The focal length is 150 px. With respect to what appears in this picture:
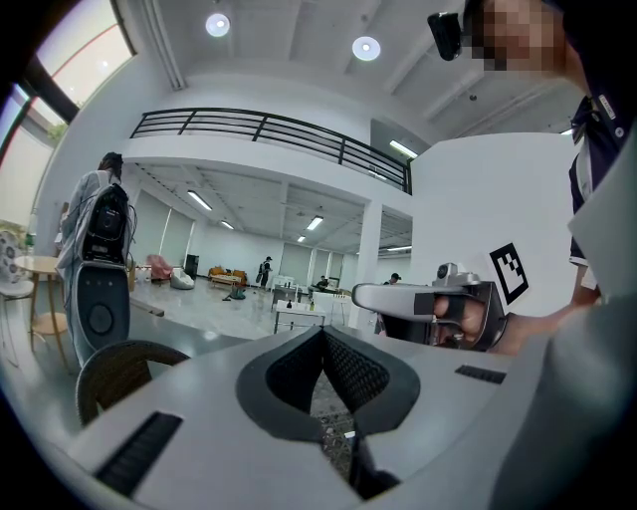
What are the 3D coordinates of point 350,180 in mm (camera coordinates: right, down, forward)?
(490, -1161, 2208)

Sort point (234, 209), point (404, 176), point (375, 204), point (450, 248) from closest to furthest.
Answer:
point (450, 248) → point (375, 204) → point (404, 176) → point (234, 209)

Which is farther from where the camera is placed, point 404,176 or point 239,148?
point 404,176

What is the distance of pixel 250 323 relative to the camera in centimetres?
276.6

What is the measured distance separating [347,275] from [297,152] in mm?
4323

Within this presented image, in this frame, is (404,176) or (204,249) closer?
(404,176)

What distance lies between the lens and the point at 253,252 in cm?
573.0

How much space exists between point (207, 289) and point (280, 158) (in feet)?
15.76

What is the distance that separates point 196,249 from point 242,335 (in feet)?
16.34

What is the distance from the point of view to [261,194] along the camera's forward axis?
123.75 inches

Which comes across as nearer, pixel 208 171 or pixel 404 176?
pixel 208 171

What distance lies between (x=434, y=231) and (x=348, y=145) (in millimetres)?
2153

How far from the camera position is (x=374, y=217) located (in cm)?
230.1

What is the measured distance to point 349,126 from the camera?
8.618 feet

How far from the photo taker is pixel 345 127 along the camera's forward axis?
8.532ft

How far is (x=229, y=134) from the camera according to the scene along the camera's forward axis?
6.295 feet

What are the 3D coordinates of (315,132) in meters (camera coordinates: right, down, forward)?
(-0.087, -2.224, 2.316)

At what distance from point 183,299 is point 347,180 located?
4533 mm

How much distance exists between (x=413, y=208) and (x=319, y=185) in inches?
72.21

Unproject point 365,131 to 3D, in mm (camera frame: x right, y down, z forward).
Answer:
(1029, -2741, 2743)

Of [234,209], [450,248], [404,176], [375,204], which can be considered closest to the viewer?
[450,248]

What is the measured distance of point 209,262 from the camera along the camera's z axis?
5.29 meters

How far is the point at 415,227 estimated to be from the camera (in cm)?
245.9
